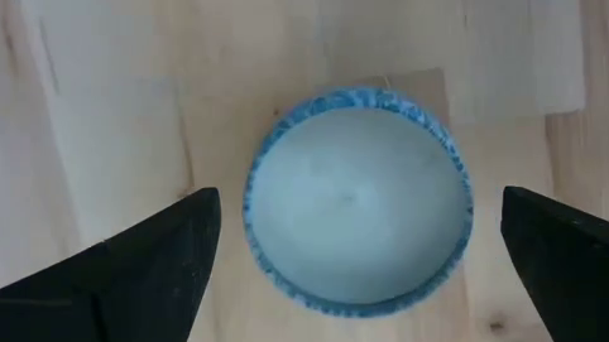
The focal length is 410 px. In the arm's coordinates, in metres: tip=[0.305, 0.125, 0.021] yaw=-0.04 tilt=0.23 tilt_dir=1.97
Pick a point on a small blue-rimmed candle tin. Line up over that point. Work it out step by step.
Small blue-rimmed candle tin: at (359, 207)
Going straight down, the gripper lands at: (370, 210)
Error right in the image ≈ -0.003 m
Error up in the image ≈ 0.001 m
Image right, in the arm's axes = (cos(yaw), sin(yaw)) = (cos(-0.04), sin(-0.04)) = (0.999, -0.040)
Image up, in the arm's axes = (-sin(yaw), cos(yaw)) = (0.040, 0.999)
Move = error right * image right + error up * image up = -0.003 * (0.999, -0.040) + 0.001 * (0.040, 0.999) = (-0.003, 0.001) m
Target = tip + move = (0.305, 0.125) + (-0.003, 0.001) = (0.302, 0.126) m
Length of the move = sqrt((-0.003)^2 + 0.001^2) = 0.003 m
Already lined up (within 0.02 m)? 0.003 < 0.02, so yes
